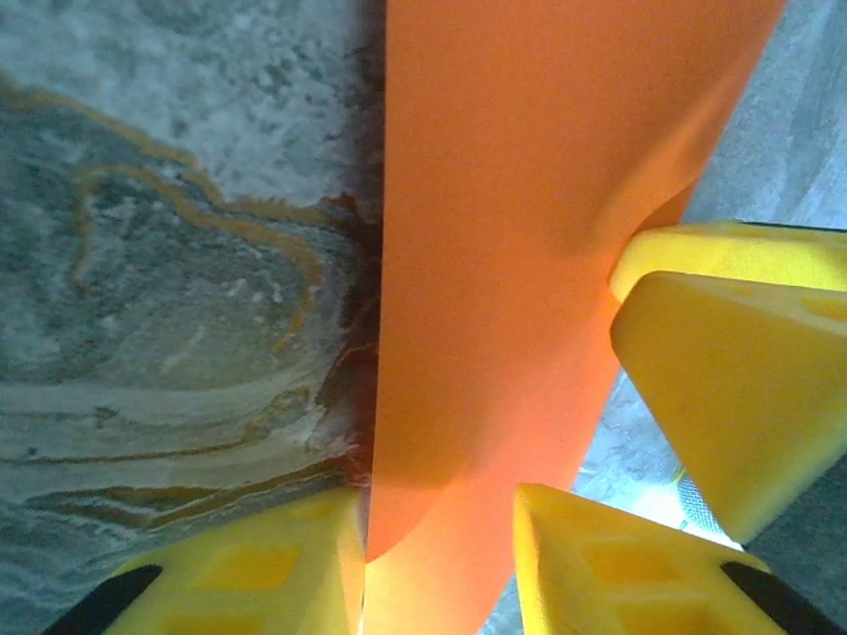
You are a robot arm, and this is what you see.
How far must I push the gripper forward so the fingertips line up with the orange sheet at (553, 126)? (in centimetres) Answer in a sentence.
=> The axial distance from the jaws to the orange sheet is 1.5 cm.
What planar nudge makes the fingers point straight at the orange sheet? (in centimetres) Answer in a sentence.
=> You point straight at the orange sheet after moving 1.7 cm to the right and 6.4 cm up.
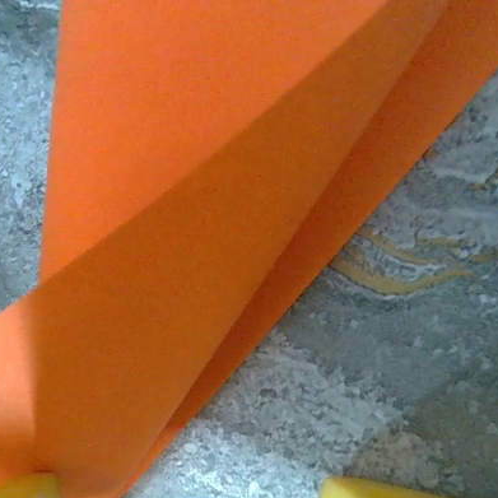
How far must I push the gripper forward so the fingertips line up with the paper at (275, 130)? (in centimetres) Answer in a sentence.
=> The axial distance from the jaws to the paper is 0.8 cm.
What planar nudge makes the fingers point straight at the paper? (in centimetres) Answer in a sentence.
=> You point straight at the paper after moving 1.1 cm to the right and 6.4 cm up.
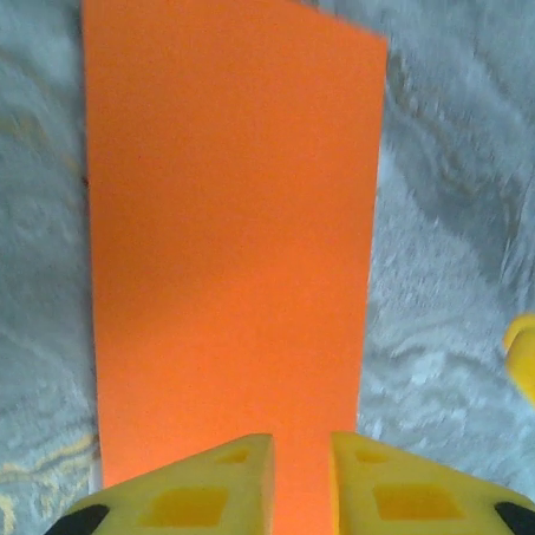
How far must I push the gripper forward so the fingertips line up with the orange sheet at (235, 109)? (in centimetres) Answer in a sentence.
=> The axial distance from the jaws to the orange sheet is 6.9 cm.
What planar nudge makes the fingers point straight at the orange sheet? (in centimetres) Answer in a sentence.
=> You point straight at the orange sheet after moving 1.8 cm to the left and 6.0 cm up.
